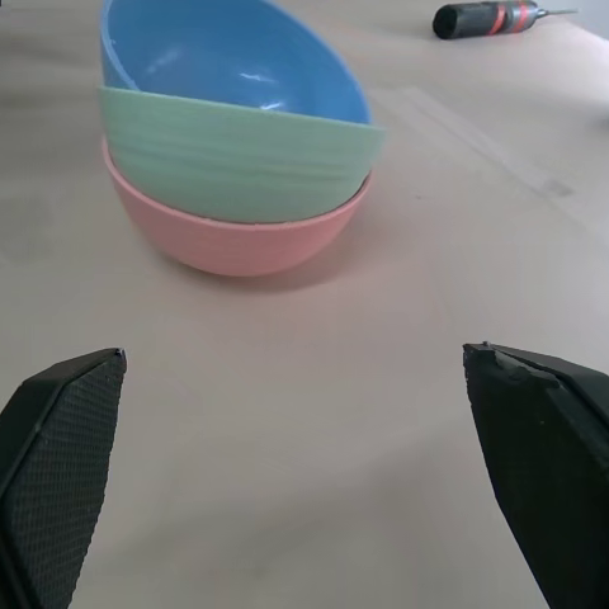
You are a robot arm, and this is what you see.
The true width of the green bowl at (230, 159) is 45 mm.
In the real world, the longest dimension of the green bowl at (230, 159) is about 107 mm.
Relative to the camera, the pink bowl at (244, 235) sits at a depth of 206 mm.
The pink bowl at (244, 235) and the green bowl at (230, 159) are 33 mm apart.
